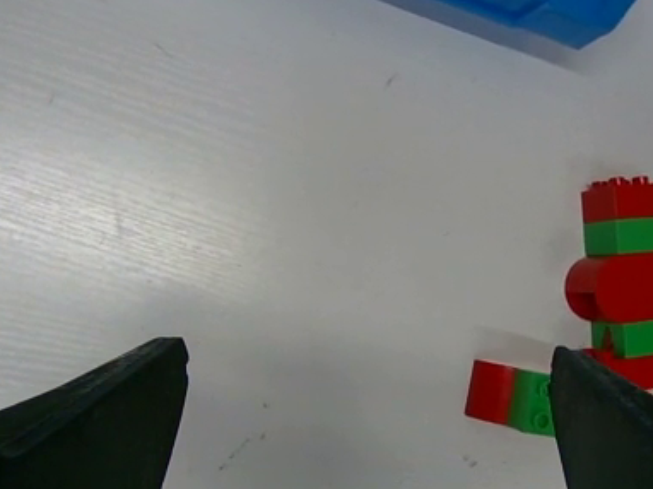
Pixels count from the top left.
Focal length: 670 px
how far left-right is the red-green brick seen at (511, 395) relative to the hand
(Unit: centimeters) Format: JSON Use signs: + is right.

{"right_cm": 6.9}

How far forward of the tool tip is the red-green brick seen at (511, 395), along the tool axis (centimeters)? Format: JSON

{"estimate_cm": 9.8}

